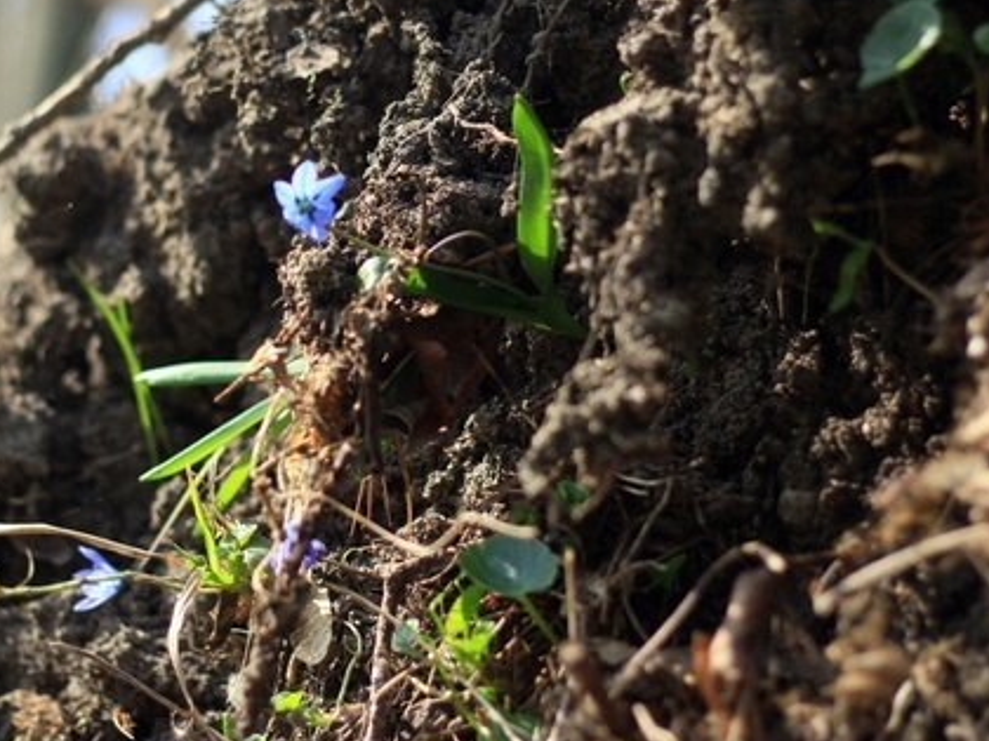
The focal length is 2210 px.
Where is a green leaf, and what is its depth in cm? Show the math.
Location: (535, 196)
Opposite edges: (523, 95), (542, 290)
Size in the image = √((542 − 523)² + (290 − 95)²) = 196 px
True size ≈ 5.0 cm
Distance from the camera = focal length × true size / size in the image = 2210 × 5.0 / 196 = 56.4 cm
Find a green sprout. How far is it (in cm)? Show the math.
Location: (526, 241)
Opposite edges: (495, 316), (542, 125)
Size in the image = √((542 − 495)² + (316 − 125)²) = 197 px
True size ≈ 5.1 cm
Distance from the camera = focal length × true size / size in the image = 2210 × 5.1 / 197 = 57.2 cm
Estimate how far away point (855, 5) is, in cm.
52.5
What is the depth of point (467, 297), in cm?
57.9
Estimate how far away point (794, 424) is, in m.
0.558
